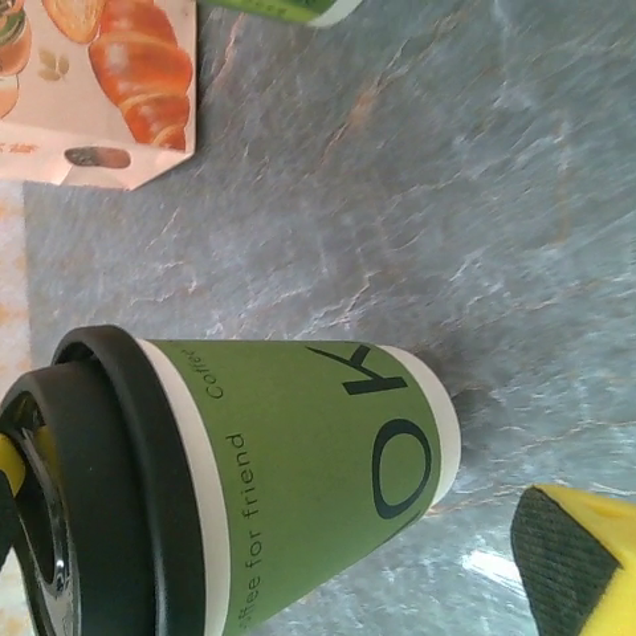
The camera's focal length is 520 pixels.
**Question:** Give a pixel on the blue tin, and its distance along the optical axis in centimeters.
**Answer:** The camera can't see the blue tin from here.

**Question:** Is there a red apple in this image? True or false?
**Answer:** false

